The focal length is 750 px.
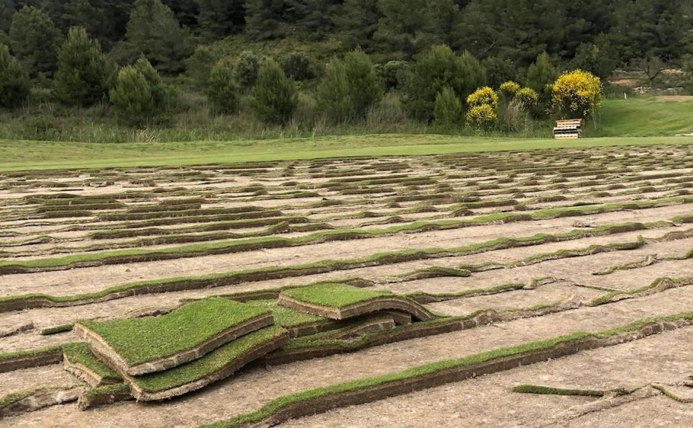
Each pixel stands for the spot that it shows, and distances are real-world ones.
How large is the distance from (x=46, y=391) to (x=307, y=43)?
232 feet

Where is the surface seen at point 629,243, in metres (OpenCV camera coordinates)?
(3.24, 0.33, 8.55)

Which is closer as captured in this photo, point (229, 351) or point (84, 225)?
point (229, 351)

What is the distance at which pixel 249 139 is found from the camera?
37.9 metres

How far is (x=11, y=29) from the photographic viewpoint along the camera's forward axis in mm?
58688

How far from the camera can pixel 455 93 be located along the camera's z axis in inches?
1802

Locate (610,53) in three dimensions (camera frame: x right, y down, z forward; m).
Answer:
(22.52, -13.71, 63.78)

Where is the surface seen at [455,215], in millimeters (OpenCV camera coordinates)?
(1640, 21, 11242)

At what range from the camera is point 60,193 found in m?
14.1

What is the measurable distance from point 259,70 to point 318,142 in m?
16.4

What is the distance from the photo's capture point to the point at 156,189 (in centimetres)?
1481

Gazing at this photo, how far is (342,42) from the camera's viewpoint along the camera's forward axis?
7025cm

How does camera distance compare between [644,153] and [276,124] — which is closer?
[644,153]

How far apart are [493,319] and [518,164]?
15203 mm

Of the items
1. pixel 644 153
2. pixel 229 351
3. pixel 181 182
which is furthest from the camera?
pixel 644 153

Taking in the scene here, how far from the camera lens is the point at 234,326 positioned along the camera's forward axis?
14.8 feet

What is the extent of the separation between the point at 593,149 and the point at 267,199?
1660cm

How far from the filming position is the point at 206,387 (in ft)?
13.6

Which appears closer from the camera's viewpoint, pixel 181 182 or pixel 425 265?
pixel 425 265

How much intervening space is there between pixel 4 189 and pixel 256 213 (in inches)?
270

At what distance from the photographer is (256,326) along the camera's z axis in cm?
460

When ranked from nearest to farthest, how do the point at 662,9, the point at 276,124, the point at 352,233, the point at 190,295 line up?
1. the point at 190,295
2. the point at 352,233
3. the point at 276,124
4. the point at 662,9

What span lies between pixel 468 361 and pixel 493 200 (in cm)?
847
